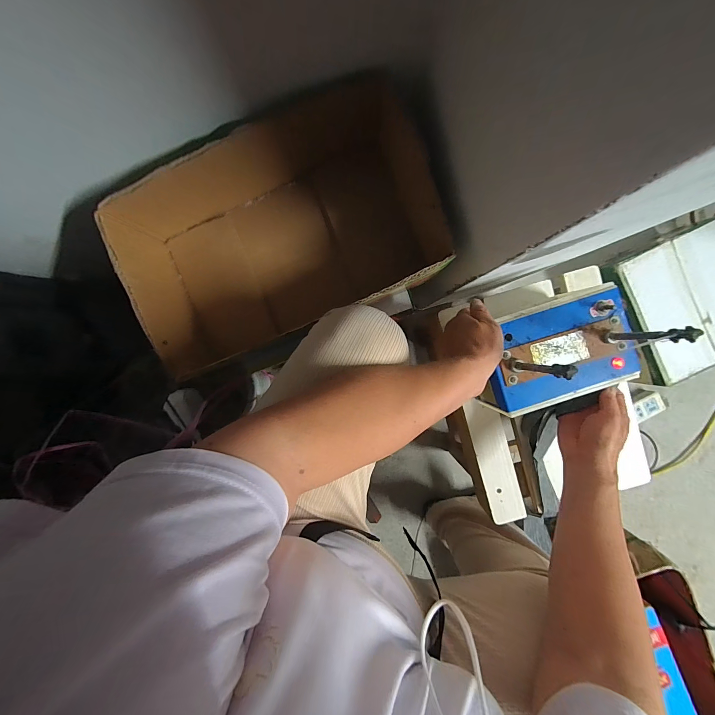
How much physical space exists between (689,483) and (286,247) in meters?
1.130

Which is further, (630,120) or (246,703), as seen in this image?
(630,120)

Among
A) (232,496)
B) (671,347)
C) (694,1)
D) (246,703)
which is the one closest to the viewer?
(246,703)

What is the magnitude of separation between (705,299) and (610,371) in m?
0.521

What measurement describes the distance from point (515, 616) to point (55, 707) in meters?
0.442

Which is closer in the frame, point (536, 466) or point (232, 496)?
point (232, 496)

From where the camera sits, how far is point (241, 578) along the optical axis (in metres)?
0.137

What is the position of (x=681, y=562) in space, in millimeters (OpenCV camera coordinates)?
(846, 535, 788)

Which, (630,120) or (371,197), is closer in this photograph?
(630,120)

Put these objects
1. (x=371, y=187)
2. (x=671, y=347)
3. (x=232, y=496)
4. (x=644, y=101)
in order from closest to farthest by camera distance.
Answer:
(x=232, y=496) → (x=644, y=101) → (x=371, y=187) → (x=671, y=347)

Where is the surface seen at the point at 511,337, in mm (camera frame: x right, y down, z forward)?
(193, -25, 378)

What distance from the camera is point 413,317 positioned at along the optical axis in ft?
1.616

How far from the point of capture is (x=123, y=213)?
0.396 meters

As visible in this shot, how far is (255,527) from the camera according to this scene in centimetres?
16.2

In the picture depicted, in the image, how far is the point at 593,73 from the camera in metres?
0.332

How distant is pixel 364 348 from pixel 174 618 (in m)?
0.227

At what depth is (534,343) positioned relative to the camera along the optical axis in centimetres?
37.7

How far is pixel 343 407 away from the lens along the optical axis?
24.0cm

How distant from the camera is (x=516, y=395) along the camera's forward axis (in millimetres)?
380

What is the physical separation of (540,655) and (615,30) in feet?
2.152

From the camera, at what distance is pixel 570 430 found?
42.9cm

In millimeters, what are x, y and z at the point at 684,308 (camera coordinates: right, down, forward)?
(689, -103, 636)

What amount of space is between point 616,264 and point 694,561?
0.819 meters
